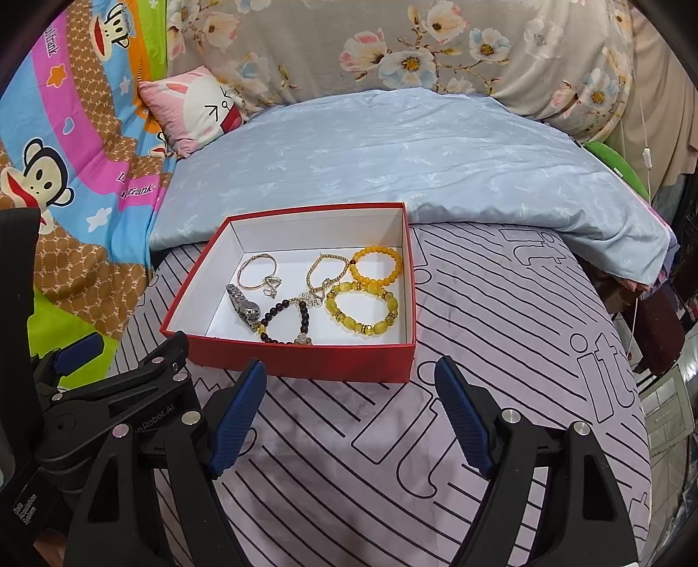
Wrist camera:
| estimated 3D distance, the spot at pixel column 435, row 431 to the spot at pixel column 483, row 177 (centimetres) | 39.6 |
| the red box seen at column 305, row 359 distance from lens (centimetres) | 20.1 |
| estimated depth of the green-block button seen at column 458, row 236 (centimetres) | No green-block button in this image. |
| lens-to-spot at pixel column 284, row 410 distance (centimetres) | 21.6 |
